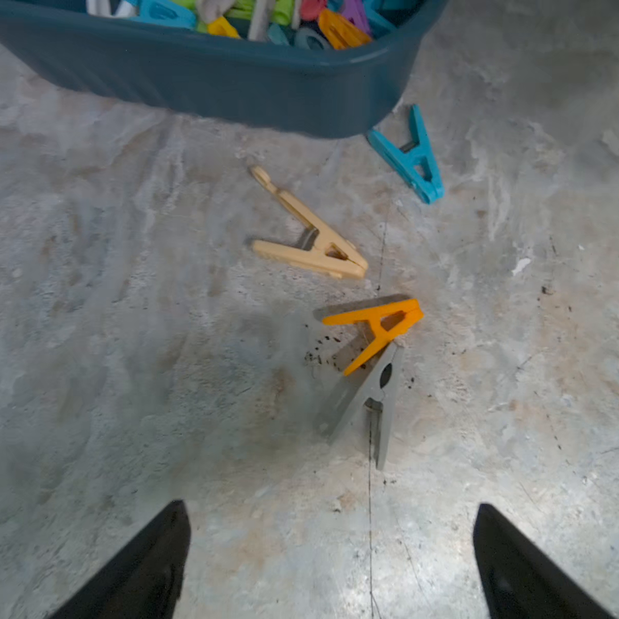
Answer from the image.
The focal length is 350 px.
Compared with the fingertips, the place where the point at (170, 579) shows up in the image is lower.
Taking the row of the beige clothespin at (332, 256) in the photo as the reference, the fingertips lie below it.
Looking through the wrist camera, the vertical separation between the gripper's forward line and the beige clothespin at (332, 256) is 1.3 in up.
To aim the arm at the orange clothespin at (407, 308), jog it 1.5 in to the right and 0.5 in up.
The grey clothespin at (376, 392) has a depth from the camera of 6.4 in.
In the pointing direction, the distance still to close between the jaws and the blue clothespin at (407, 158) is 5.1 in.
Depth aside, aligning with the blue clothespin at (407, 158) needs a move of 1.6 in to the right and 2.9 in up.
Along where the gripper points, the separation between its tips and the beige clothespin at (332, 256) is 4.4 in.
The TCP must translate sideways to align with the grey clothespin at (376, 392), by 0.8 in to the right.
